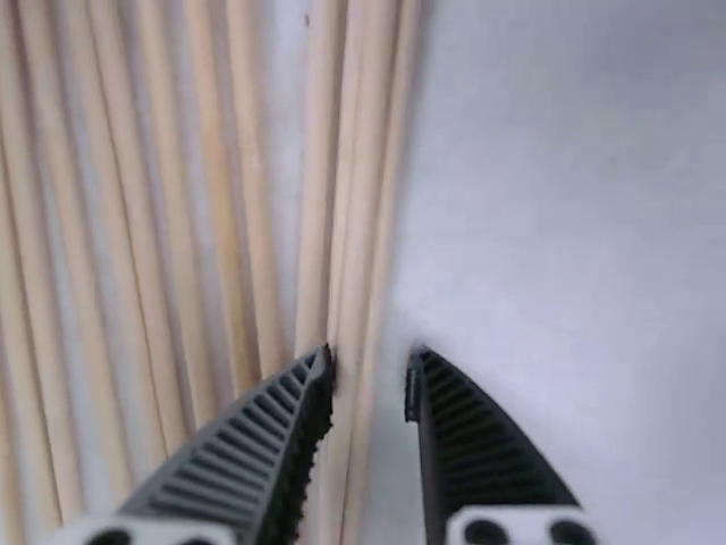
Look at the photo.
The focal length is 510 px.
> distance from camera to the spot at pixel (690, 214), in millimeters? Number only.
112
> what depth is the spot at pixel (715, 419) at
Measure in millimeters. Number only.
124
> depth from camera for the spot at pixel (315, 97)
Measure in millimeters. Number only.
131
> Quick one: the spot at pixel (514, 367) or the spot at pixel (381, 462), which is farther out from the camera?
spot at pixel (381, 462)
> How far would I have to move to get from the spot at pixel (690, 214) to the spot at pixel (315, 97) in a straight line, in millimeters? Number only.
91
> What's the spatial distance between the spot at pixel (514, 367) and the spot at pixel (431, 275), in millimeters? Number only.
31
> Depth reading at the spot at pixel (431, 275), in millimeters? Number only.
126
